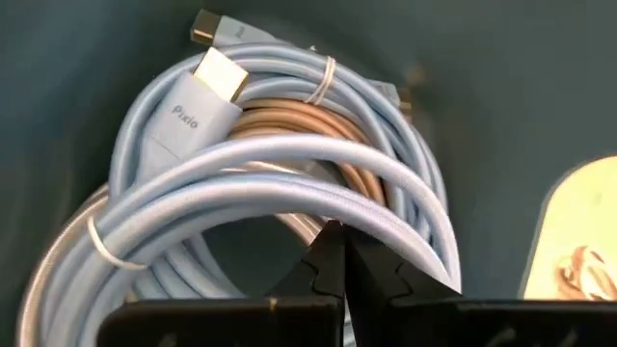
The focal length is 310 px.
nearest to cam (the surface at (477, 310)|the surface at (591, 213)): the surface at (477, 310)
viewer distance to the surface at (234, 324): 0.036 m
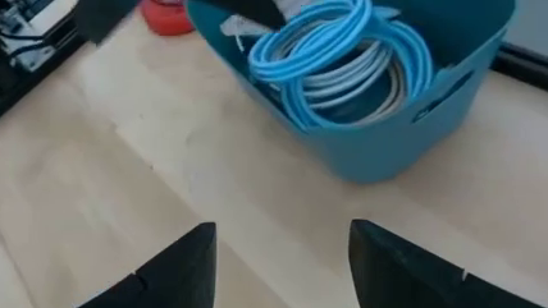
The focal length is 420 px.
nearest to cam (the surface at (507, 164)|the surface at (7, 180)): the surface at (507, 164)
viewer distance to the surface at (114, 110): 0.546 m
